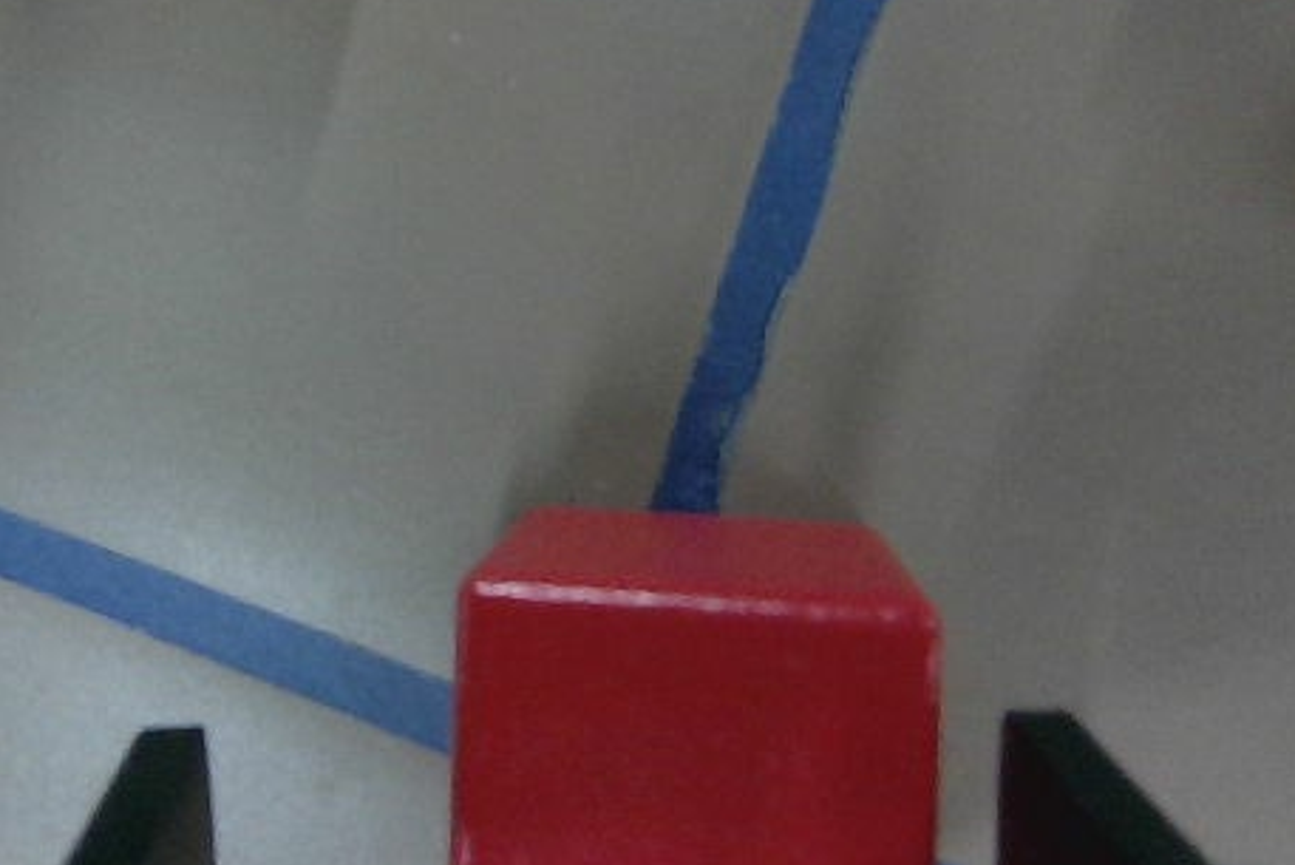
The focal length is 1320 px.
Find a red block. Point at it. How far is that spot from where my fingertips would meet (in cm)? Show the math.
Where the fingertips would meet: at (595, 750), depth ≈ 16.0 cm
Red block: at (698, 699), depth ≈ 13.5 cm
Forward = object depth - fingertip depth = 13.5 - 16.0 = -2.5 cm
Right of the fingertips ≈ 0.9 cm
Down from the fingertips ≈ -1.4 cm
Total distance = √(forward² + right² + down²) = √((-2.5)² + 0.9² + (-1.4)²) = 3.0 cm
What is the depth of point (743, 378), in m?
0.182
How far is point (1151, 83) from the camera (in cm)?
17.4
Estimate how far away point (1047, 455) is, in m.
0.175
